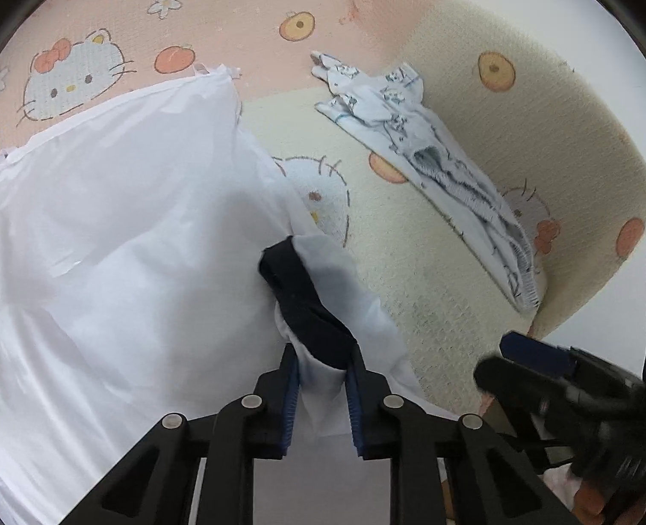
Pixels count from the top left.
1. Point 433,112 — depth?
12.7 inches
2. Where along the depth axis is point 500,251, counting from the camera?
9.7 inches
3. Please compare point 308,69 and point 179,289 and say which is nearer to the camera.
point 179,289
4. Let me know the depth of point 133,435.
3.7 inches
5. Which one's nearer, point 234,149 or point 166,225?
point 166,225
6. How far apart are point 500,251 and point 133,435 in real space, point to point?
14.2 inches
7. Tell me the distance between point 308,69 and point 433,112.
7.9 inches
